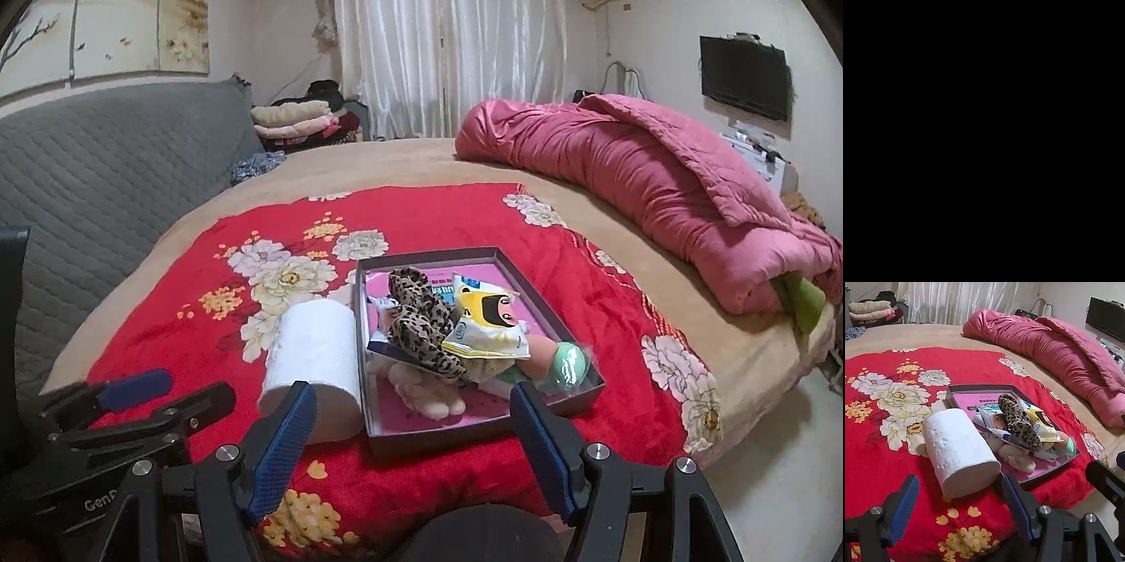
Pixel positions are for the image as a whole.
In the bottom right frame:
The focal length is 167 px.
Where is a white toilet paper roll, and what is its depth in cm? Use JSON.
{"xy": [961, 452], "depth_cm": 21.8}
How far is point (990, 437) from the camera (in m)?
0.299
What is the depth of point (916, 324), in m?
1.401
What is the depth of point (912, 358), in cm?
62.2
